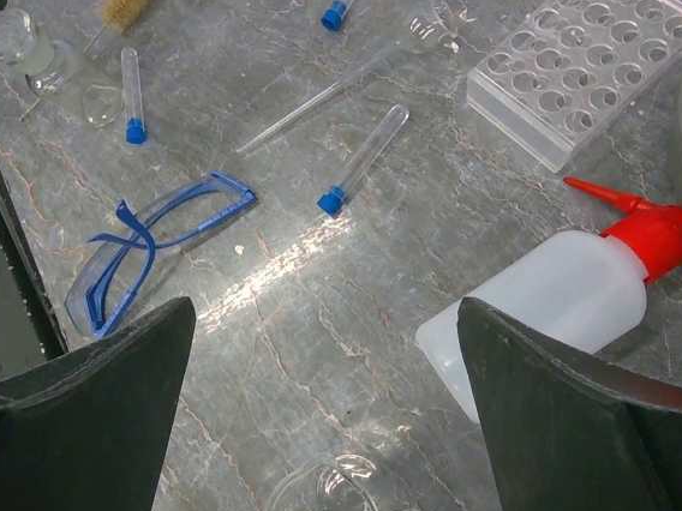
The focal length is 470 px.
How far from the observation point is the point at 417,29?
0.329 metres

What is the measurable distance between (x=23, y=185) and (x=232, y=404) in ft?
0.849

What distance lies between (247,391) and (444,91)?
238 mm

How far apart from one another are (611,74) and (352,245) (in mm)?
179

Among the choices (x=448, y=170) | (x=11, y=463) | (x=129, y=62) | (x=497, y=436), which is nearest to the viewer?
(x=11, y=463)

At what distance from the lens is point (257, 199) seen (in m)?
0.329

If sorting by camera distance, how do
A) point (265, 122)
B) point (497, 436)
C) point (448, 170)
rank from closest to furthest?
point (497, 436), point (448, 170), point (265, 122)

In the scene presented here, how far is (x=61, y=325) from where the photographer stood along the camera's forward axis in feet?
1.135

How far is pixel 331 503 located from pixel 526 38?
0.300m

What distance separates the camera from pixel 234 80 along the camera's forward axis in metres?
0.354

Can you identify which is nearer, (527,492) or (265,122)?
(527,492)

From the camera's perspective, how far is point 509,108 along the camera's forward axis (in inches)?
10.72

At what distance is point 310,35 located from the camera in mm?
347

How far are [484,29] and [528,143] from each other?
0.304 ft

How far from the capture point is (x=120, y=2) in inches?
14.71

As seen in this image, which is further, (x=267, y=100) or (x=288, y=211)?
(x=267, y=100)

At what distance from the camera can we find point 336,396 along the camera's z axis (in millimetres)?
292

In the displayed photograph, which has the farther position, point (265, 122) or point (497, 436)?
point (265, 122)

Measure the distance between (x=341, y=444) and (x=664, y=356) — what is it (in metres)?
0.188

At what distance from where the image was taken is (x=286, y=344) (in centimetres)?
30.5

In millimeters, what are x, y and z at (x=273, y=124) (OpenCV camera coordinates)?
(-49, -95, 338)

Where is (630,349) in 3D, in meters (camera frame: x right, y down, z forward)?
(0.160, 0.052, 0.262)

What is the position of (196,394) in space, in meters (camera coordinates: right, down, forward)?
(-0.097, 0.092, 0.312)
